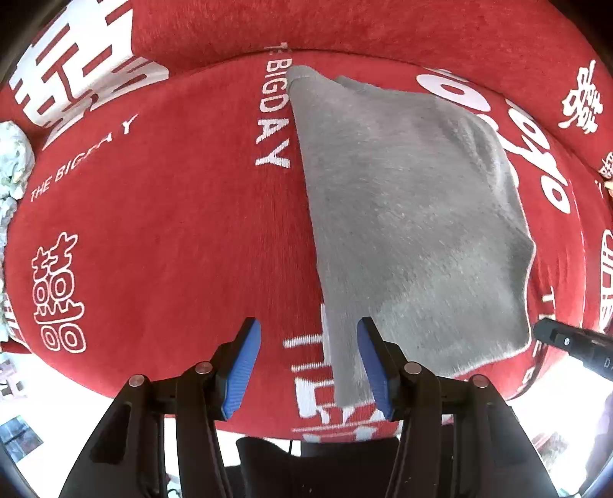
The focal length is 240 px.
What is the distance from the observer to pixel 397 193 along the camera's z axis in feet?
0.513

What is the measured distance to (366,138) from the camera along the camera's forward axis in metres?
0.163

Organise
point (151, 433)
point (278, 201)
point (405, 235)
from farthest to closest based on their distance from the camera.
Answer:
1. point (278, 201)
2. point (405, 235)
3. point (151, 433)

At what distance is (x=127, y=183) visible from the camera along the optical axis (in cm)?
21.8

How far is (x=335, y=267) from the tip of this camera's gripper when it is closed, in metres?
0.049

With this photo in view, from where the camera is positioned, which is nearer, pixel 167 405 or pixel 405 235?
pixel 167 405

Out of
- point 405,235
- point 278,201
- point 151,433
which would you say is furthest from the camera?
point 278,201

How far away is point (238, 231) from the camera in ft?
0.695

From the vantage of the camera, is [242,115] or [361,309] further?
[242,115]

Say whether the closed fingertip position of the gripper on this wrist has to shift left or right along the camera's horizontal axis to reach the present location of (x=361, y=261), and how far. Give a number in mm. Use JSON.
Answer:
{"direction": "right", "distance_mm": 37}

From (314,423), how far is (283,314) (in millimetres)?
130

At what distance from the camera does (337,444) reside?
0.234 meters

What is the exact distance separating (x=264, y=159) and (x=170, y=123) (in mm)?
151

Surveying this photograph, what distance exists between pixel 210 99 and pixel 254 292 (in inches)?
9.71

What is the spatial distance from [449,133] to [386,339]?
0.197 m

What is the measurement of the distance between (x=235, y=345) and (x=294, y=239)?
0.129 m

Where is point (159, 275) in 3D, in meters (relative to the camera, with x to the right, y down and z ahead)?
(-0.154, 0.015, 0.214)

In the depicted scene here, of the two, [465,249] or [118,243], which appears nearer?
[465,249]

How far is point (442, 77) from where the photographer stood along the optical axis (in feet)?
0.805

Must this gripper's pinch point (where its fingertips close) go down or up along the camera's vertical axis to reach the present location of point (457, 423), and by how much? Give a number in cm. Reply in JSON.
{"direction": "down", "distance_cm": 2.1}

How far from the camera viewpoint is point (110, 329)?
20.8 centimetres

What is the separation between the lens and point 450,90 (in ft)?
0.782

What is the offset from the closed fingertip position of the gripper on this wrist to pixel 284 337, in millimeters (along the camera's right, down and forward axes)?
(-21, 33, 72)

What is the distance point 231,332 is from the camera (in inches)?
8.14

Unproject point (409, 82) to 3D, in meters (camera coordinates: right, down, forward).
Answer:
(0.140, -0.246, 0.237)

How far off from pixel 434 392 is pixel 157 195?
0.287 m

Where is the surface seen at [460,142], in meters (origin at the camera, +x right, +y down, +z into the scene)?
(0.146, -0.113, 0.172)
